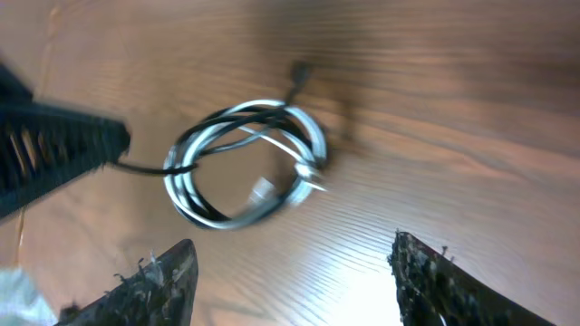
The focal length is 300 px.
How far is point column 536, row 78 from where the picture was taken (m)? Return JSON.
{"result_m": 0.190}
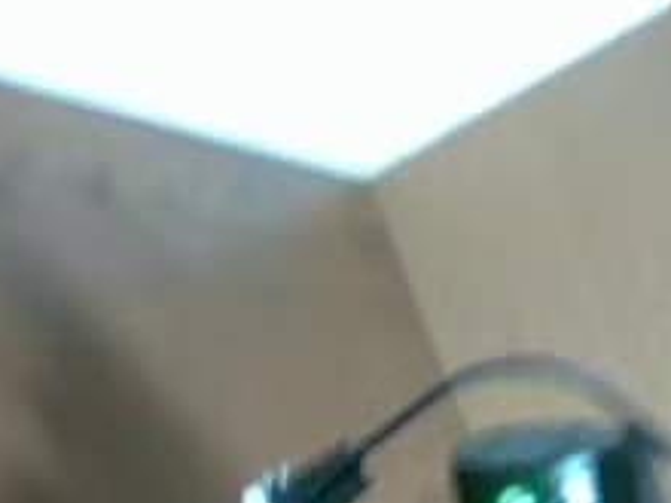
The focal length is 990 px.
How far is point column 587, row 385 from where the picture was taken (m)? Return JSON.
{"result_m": 0.970}
